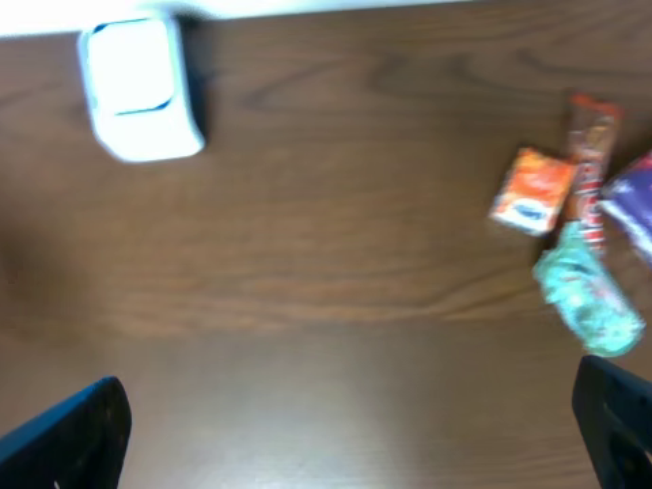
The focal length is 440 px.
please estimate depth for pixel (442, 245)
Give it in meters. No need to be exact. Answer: 0.44 m.
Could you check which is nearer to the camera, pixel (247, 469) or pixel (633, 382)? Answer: Pixel (633, 382).
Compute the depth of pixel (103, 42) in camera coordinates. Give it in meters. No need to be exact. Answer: 0.42 m.
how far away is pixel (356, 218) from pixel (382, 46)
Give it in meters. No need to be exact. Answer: 0.20 m.
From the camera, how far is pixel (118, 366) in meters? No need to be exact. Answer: 0.45 m.
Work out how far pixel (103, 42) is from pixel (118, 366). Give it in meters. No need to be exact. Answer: 0.31 m.
